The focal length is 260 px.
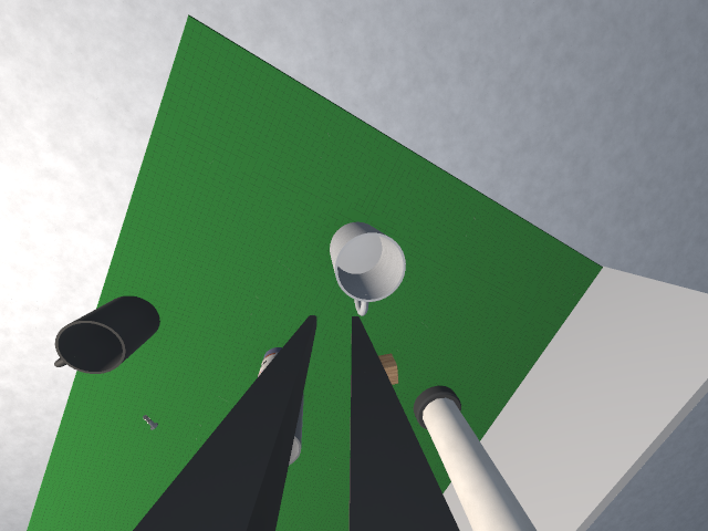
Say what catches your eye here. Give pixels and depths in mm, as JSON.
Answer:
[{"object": "mug", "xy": [366, 263], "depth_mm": 412}, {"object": "block", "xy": [389, 367], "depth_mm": 434}, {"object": "bolt", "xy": [151, 422], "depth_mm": 431}]

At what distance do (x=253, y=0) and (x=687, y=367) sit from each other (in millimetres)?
1446

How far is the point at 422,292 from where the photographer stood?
1.458ft

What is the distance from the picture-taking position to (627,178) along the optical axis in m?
1.306

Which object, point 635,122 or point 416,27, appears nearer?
point 416,27

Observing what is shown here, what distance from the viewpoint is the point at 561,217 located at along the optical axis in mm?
1311

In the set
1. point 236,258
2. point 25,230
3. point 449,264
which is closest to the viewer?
point 236,258

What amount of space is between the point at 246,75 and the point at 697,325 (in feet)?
2.336

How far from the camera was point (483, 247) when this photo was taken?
1.437 feet

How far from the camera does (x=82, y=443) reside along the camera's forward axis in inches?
16.92

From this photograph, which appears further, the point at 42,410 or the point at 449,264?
the point at 42,410

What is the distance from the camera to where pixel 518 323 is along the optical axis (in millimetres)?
491

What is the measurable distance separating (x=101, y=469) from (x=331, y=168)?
633mm

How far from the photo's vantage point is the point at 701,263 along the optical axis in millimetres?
1526

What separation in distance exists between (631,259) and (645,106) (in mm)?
758

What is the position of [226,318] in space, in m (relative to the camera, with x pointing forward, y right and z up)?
(0.407, -0.198, -0.081)

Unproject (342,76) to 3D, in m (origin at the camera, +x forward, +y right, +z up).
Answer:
(1.010, -0.045, 0.725)

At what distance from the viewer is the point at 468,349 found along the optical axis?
49.1cm
